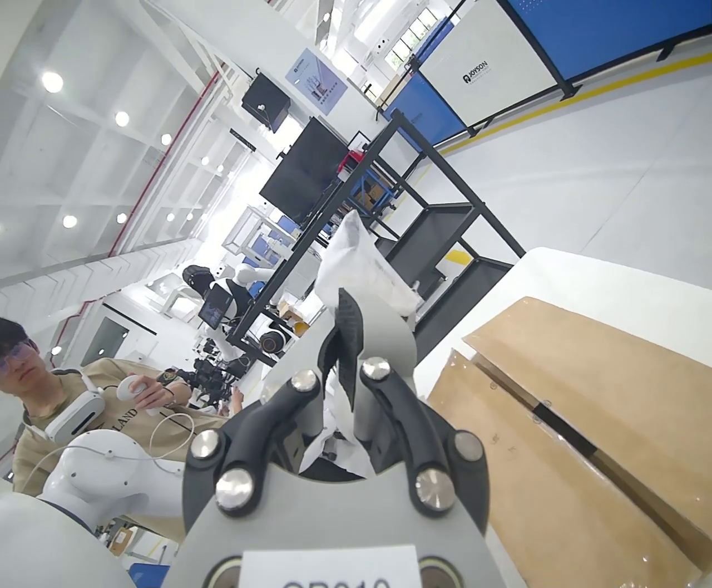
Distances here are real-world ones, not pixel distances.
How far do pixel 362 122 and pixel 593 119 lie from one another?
2.800 m

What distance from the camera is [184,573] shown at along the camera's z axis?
44 mm

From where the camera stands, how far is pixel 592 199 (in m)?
1.320

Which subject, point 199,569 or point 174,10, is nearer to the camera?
point 199,569

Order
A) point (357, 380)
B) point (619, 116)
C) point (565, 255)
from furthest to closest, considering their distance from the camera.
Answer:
point (619, 116)
point (565, 255)
point (357, 380)

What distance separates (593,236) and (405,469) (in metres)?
1.633

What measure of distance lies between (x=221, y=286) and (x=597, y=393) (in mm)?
1579

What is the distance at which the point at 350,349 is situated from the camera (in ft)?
0.338

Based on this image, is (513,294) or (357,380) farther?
(513,294)

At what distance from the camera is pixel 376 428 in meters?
0.082

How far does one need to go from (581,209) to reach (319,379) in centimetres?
180.8

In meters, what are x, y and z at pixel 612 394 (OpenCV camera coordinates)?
(0.245, 0.099, 0.233)

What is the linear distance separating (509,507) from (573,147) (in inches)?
87.49

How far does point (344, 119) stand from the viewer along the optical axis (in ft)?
11.997

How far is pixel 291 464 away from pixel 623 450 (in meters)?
0.280

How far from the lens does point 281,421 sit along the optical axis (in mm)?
72

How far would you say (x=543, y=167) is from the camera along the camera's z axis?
5.814 ft

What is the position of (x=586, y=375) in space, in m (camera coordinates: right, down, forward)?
(0.243, 0.089, 0.262)

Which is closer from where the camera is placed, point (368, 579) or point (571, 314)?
point (368, 579)

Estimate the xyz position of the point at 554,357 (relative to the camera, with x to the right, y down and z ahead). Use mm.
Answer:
(234, 79, 298)

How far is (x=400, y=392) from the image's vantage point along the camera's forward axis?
0.076m

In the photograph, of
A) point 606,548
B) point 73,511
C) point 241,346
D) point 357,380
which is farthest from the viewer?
point 241,346

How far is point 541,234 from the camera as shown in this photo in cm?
146.6
